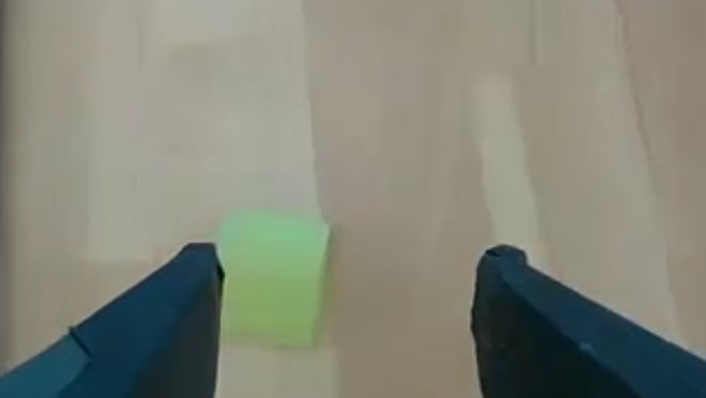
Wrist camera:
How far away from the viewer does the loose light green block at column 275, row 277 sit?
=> 0.205 meters
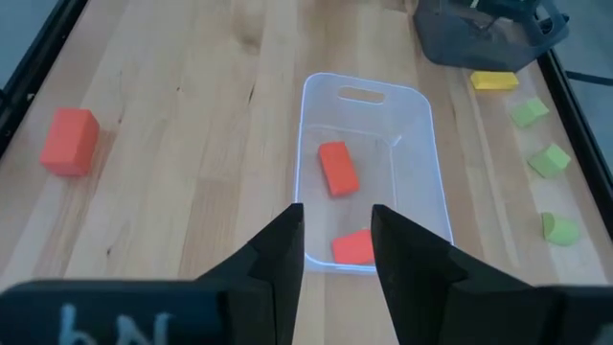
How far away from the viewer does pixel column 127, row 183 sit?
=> 0.319 meters
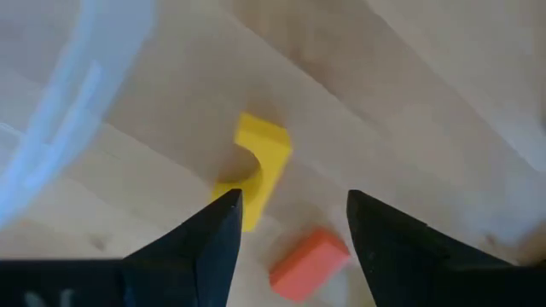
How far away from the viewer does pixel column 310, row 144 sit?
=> 0.181 meters
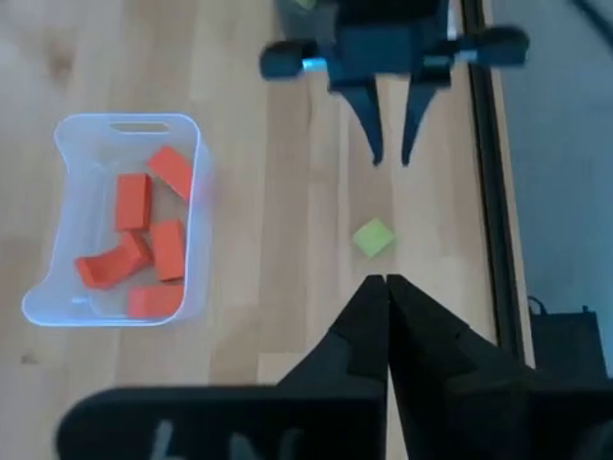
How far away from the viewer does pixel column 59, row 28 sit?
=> 0.538 meters
